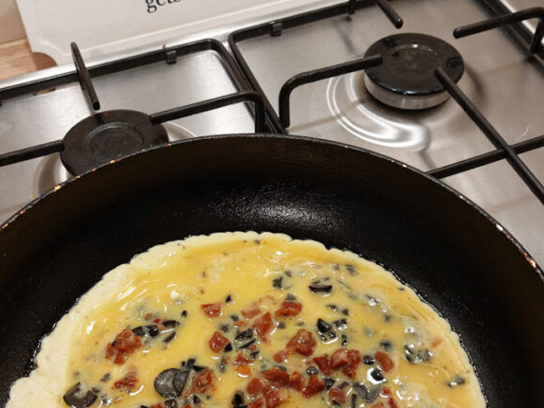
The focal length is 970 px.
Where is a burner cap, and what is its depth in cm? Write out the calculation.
Pixel: (109, 139)
Edge pixels: (60, 153), (161, 126)
Size in pixels = sqrt((161 - 60)^2 + (153 - 126)^2) = 105 px
Actual size: about 6.8 cm
Distance from the camera = focal length * actual size / size in pixels = 970 * 6.8 / 105 = 62.8 cm
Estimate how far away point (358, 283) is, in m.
0.589
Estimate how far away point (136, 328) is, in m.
0.575
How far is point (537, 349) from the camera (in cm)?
51.7
